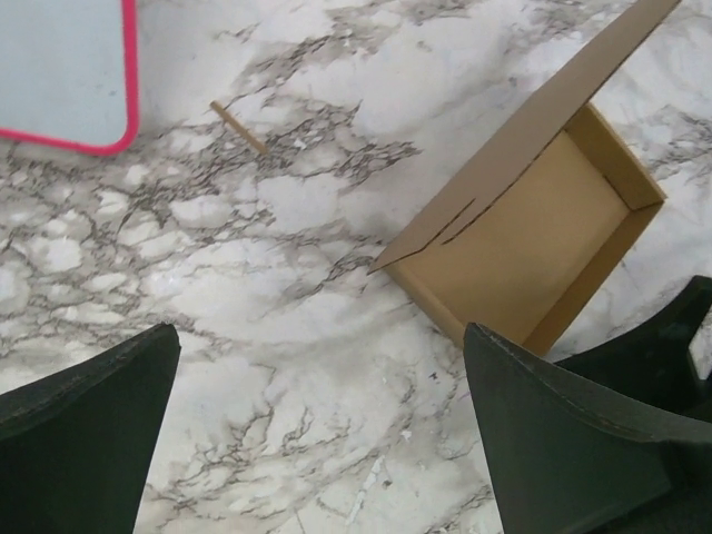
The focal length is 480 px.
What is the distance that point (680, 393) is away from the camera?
0.981 feet

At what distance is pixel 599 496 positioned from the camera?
2.88 inches

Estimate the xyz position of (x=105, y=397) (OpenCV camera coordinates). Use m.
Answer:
(-0.053, 0.028, 0.100)

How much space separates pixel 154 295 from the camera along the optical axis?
311 mm

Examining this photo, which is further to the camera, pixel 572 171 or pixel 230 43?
pixel 572 171

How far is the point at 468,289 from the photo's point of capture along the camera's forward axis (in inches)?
14.50

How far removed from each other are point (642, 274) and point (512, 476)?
1.224 feet

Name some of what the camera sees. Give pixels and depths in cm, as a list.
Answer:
- box [534,223]: 38.9 cm

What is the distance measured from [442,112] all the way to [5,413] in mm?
353

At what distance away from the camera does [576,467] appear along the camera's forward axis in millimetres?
80

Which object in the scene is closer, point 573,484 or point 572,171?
point 573,484

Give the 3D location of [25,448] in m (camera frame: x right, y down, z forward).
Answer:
(-0.053, 0.029, 0.074)

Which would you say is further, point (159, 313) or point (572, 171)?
point (572, 171)

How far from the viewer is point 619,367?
31.6 centimetres

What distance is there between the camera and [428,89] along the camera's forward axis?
0.374m

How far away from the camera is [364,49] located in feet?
1.186

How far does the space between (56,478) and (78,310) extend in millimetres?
249

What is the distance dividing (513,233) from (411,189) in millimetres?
90
